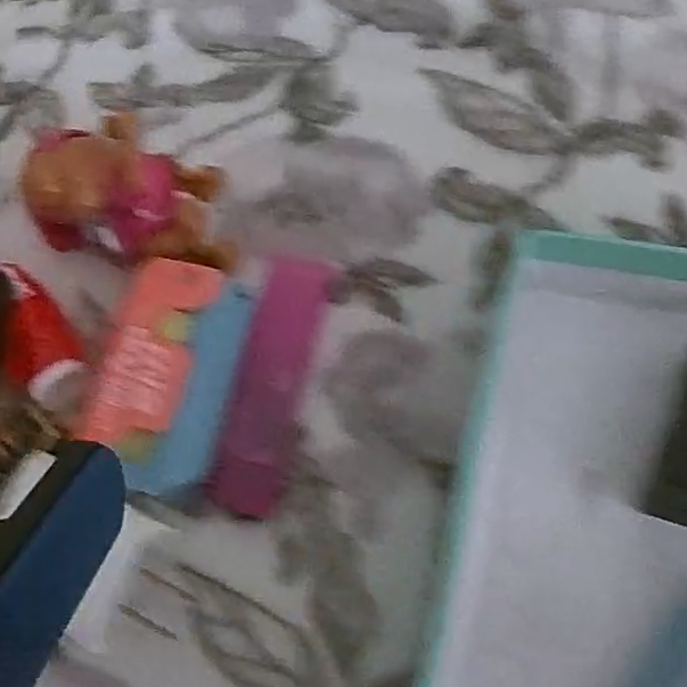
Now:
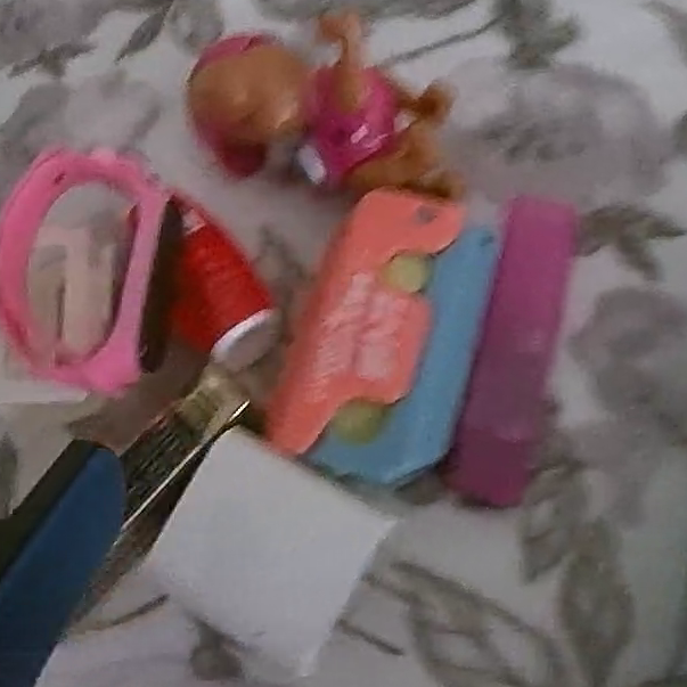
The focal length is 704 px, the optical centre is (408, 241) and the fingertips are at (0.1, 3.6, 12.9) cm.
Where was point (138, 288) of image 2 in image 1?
out of view
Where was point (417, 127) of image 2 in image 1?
[188, 204]
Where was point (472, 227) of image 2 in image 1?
[231, 286]
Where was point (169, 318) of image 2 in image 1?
out of view
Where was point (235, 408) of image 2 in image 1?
[49, 439]
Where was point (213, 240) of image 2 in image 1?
[39, 304]
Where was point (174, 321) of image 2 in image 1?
[3, 371]
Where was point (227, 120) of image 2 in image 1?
[45, 205]
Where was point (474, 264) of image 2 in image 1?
[232, 317]
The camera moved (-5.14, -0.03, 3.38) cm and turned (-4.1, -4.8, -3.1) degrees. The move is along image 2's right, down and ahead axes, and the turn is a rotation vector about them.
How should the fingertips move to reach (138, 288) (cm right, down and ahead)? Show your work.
Same point in image 1: out of view, so can't triangulate
Depth: about 15.0 cm
Right of the camera: about -6.1 cm
Down from the camera: about 1.1 cm
Offset = (right, down, depth) - fingertips = (-6.1, 1.1, 15.0) - (0.1, 3.6, 12.9) = (-6.2, -2.5, 2.1) cm
Between the fingers? no
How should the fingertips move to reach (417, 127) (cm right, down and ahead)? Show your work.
Same point in image 1: (188, 204)
Lens distortion: small
Corrected for the turn = (188, 204) rotated by (4.1, 4.8, 3.1) degrees = (254, 144)
Shift in x = 254 - 417 = -163 px
Pixels from centre = 254 - 408 = -154 px
Depth = (focal length * move right - pixels from centre * move ahead) / shift = (704 * (-5.14) - (-154) * 3.38) / (-163) = (-3618.56 - (-520.52)) / (-163) = -3098.04 / (-163) = 19.0 cm
Right of the camera = (x - centre x) * depth / focal length = (417 - 408) * 19.0 / 704 = 0.2 cm
Down from the camera = (y - centre y) * depth / focal length = (127 - 241) * 19.0 / 704 = -3.1 cm
Offset = (right, down, depth) - fingertips = (0.2, -3.1, 19.0) - (0.1, 3.6, 12.9) = (0.1, -6.7, 6.1) cm
Between the fingers? no
